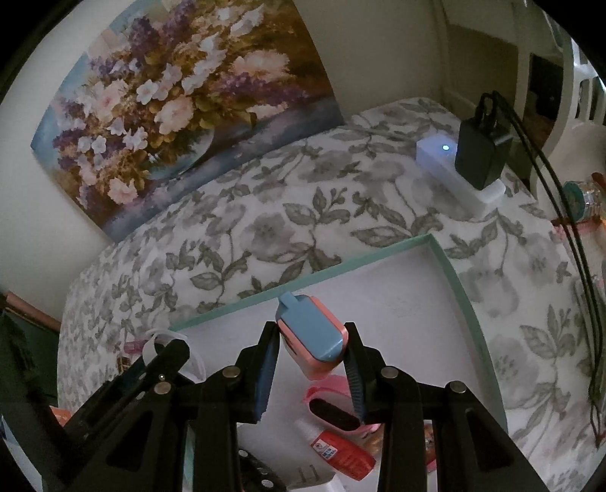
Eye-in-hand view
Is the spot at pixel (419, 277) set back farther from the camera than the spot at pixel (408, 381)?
yes
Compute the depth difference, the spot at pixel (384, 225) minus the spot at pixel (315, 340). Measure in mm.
133
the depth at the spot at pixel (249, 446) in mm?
171
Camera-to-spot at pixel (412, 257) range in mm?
198
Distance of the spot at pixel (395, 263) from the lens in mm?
201
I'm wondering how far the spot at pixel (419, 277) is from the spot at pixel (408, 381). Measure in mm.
142
